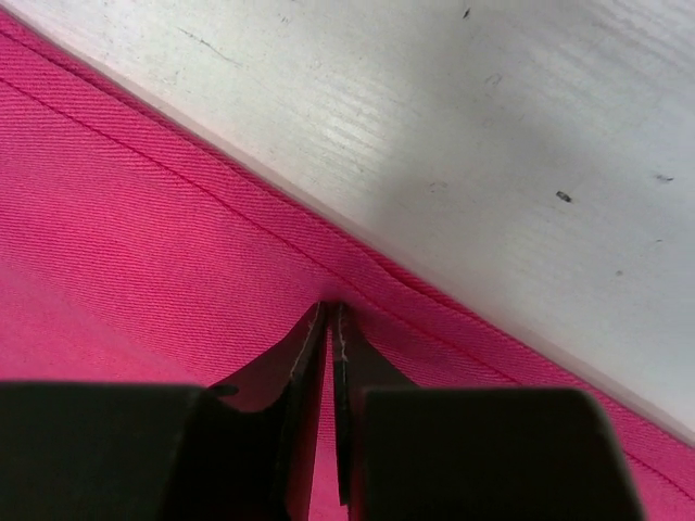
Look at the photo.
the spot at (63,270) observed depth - 162 mm.
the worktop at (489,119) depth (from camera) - 104 mm.
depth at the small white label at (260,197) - No small white label in view.
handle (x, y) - No handle in view.
